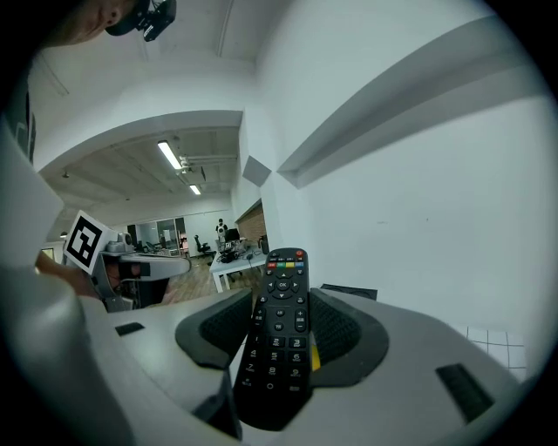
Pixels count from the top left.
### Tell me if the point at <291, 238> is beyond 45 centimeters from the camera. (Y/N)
Y

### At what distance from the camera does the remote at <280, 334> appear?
8.1 centimeters

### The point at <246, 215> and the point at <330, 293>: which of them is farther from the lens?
the point at <246, 215>

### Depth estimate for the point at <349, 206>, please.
59.2 centimeters

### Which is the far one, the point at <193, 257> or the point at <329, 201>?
the point at <193, 257>

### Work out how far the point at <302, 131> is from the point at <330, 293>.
69.8 centimeters

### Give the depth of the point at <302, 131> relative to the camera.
56.5 centimeters

